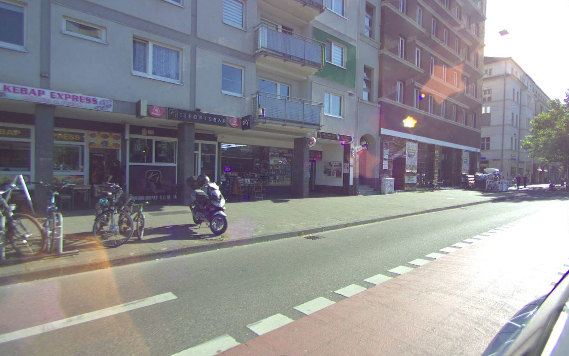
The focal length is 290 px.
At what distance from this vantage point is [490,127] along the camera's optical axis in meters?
42.6

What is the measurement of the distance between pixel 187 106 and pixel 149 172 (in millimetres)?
3625

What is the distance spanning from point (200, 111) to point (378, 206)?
8392 mm

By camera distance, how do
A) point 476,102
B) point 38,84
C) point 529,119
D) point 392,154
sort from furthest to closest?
point 529,119, point 476,102, point 392,154, point 38,84

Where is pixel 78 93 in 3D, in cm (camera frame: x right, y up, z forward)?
(-617, 238, 900)

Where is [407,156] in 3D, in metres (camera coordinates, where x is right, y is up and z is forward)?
(9.52, 1.29, 22.03)

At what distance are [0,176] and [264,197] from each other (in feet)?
32.2

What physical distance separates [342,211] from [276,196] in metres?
4.64

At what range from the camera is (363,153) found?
21006 millimetres

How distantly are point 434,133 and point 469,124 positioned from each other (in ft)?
26.2

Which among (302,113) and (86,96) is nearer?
(86,96)

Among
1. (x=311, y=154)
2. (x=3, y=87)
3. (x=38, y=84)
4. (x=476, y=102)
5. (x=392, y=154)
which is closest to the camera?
(x=3, y=87)

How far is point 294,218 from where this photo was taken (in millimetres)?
9264

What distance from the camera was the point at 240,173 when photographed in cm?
1577

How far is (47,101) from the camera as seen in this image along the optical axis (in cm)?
858

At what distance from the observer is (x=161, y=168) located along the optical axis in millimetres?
13160

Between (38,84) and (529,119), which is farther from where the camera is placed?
(529,119)

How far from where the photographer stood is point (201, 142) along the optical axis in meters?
16.4

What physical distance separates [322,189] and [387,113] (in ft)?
21.9

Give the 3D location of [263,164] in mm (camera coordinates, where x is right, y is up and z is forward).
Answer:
(-953, 537, 16792)

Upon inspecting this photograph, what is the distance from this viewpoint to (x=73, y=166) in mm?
11240

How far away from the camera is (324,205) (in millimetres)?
12517

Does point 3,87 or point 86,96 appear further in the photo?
point 86,96
